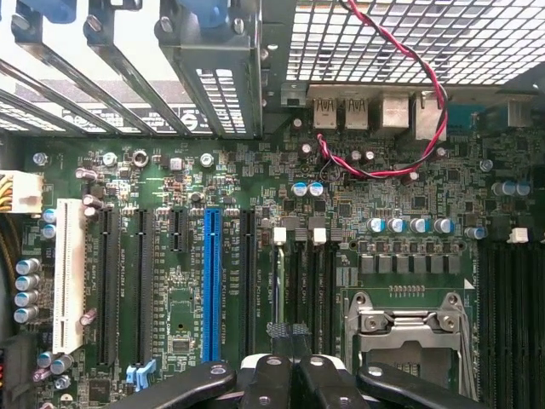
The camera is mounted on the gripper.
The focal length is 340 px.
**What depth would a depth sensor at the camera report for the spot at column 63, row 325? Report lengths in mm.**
Depth: 185 mm.

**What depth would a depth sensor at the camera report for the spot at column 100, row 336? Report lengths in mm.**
Depth: 190 mm.

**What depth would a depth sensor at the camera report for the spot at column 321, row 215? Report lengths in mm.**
Depth: 202 mm.

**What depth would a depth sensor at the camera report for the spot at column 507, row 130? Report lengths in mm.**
Depth: 190 mm.

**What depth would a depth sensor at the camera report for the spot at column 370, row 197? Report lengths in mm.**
Depth: 203 mm.

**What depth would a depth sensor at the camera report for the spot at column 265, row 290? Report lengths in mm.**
Depth: 199 mm.

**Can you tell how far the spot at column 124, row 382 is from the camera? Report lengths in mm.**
The depth is 196 mm.

